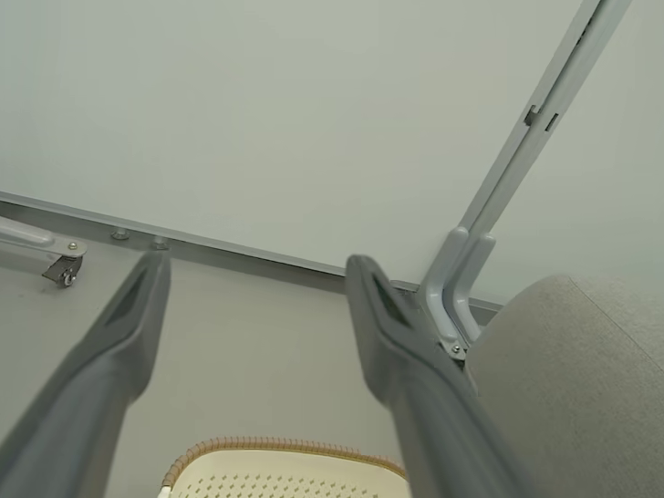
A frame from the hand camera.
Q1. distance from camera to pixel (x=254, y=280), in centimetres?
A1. 96.6 cm

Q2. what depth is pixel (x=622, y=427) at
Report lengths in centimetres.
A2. 53.0 cm

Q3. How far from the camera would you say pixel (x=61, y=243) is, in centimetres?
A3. 71.4 cm

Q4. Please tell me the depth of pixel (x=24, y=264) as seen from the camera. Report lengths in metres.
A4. 0.722 m

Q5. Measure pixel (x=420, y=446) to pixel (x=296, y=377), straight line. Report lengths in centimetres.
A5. 74.1 cm

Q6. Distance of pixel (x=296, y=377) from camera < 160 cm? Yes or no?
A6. yes

